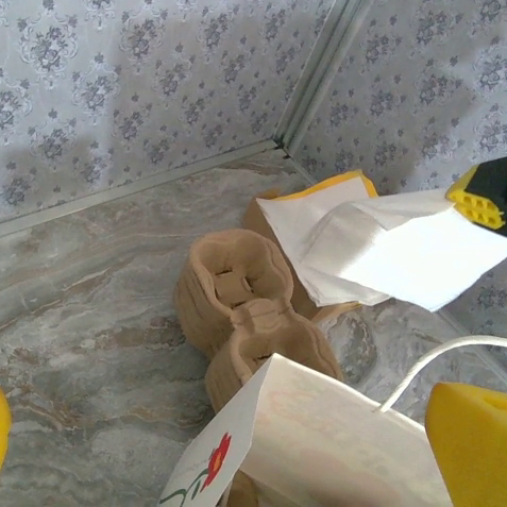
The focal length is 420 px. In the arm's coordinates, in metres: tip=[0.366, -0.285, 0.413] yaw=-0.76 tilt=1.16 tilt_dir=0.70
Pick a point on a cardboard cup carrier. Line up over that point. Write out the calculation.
Cardboard cup carrier: at (231, 289)
Spot straight below the gripper: below the image
Offset right in the image: about 0.095 m
Offset up in the image: about 0.243 m
Image right, in the arm's axes = (cos(yaw), sin(yaw)) = (cos(-0.76), sin(-0.76)) = (0.725, -0.689)
Image up, in the arm's axes = (-sin(yaw), cos(yaw)) = (0.689, 0.725)
Move = offset right * image right + offset up * image up = 0.095 * (0.725, -0.689) + 0.243 * (0.689, 0.725) = (0.236, 0.111) m
Goal = tip + move = (0.366, -0.285) + (0.236, 0.111) = (0.602, -0.174) m
Length of the move = sqrt(0.236^2 + 0.111^2) = 0.261 m
Lined up to begin with (within 0.02 m)? 0.261 >= 0.02, so no
